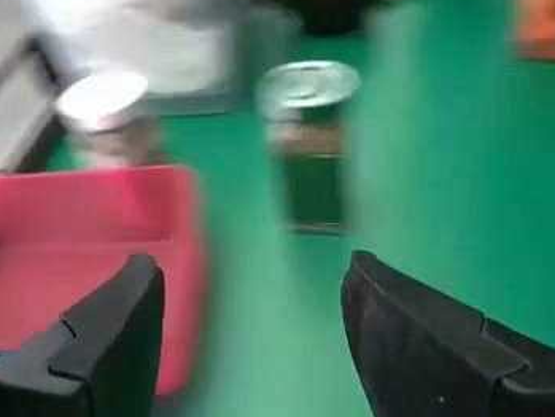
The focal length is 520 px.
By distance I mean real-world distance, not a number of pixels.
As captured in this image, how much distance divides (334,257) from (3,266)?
0.784ft

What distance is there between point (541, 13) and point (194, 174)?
0.975 feet

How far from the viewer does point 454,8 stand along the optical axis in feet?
1.735

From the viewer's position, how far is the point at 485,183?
0.372 meters

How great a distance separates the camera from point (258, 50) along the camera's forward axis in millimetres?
523

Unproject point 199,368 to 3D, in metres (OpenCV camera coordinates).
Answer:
(-0.046, 0.093, 0.299)

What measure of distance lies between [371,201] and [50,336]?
0.321 meters

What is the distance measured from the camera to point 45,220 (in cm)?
34.6

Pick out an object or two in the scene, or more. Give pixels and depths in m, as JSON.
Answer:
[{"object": "dark green jar", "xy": [310, 136], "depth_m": 0.290}, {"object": "white-lidded jar", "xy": [107, 113], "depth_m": 0.294}]

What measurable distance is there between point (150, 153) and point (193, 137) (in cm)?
11.4

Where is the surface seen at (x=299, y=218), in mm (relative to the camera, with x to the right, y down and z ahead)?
(13, 7, 346)

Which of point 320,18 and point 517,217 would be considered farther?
point 320,18

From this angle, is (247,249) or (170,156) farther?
(170,156)

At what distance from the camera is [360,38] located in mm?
513

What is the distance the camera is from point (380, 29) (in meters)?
0.519

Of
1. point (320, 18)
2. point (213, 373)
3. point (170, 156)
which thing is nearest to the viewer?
point (213, 373)

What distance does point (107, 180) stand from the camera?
319mm

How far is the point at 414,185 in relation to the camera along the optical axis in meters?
0.378
